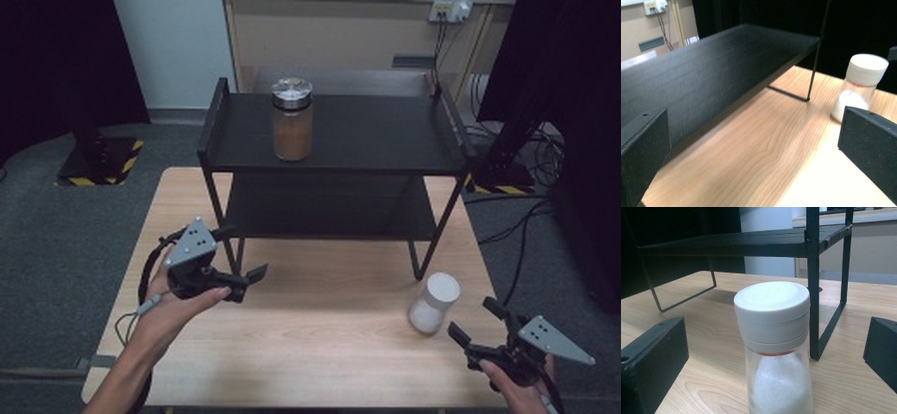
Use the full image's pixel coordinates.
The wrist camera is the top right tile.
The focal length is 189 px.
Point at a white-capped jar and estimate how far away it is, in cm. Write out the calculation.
Position in the image: (859, 86)
Edges: (844, 82), (873, 95)
Size in pixels = √((873 − 844)² + (95 − 82)²) = 32 px
Real size ≈ 6.3 cm
Depth = focal length × real size ÷ size in pixels = 189 × 6.3 ÷ 32 = 37.2 cm
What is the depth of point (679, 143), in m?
0.175
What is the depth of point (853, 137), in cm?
8.8
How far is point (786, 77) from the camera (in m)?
0.613
